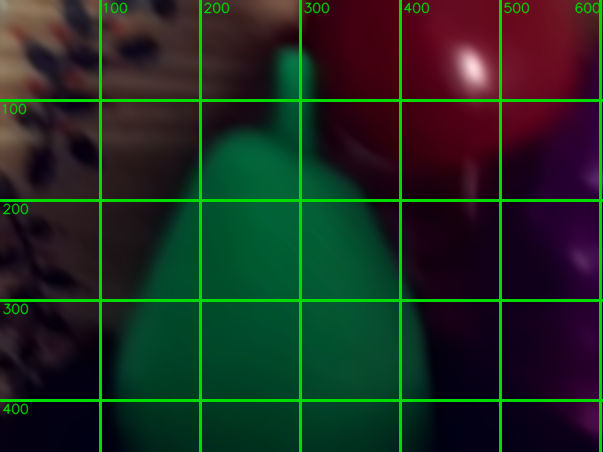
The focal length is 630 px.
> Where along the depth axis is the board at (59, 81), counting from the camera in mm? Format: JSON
{"result_mm": 113}
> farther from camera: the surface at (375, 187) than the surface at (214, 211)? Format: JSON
{"result": true}
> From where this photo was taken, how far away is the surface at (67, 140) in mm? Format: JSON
{"result_mm": 118}
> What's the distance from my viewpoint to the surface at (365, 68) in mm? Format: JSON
{"result_mm": 96}
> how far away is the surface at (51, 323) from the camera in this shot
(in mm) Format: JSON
{"result_mm": 130}
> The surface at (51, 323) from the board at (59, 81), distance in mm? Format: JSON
{"result_mm": 53}
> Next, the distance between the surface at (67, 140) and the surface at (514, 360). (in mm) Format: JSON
{"result_mm": 99}
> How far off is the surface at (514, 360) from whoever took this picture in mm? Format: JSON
{"result_mm": 120}
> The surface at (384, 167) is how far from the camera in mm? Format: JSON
{"result_mm": 129}
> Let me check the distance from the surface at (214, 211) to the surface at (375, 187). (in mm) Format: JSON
{"result_mm": 42}
